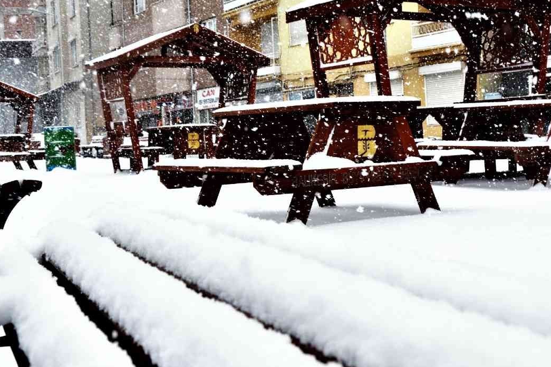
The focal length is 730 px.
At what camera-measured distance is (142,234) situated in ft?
6.52

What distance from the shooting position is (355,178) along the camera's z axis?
5524 millimetres

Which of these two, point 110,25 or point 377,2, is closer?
point 377,2

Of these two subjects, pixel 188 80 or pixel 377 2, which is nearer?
pixel 377 2

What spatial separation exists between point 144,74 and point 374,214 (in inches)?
1309

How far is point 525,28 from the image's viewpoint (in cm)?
928

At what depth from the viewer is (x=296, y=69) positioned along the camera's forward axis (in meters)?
28.0

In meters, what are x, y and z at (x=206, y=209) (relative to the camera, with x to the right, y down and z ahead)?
(-0.22, 0.08, 2.36)

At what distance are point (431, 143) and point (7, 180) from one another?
5.41 meters

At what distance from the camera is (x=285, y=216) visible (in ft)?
20.6

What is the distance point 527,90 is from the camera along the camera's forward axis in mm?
19065

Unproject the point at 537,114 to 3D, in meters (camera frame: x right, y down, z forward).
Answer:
(2.82, -0.74, 7.69)

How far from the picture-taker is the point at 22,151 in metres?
18.5

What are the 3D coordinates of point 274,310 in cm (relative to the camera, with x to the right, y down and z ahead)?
(0, 19, 111)

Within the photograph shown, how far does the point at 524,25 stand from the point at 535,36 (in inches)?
15.8

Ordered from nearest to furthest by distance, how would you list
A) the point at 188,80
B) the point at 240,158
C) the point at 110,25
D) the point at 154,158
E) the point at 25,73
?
the point at 240,158, the point at 154,158, the point at 188,80, the point at 110,25, the point at 25,73

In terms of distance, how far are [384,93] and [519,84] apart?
13.9 metres

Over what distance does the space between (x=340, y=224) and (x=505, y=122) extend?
399 centimetres

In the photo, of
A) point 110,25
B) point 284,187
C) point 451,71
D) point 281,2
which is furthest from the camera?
point 110,25

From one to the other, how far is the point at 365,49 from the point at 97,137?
1290 inches

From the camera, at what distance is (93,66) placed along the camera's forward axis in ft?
49.8

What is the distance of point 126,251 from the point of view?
6.19 feet

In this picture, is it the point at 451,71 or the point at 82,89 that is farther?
the point at 82,89
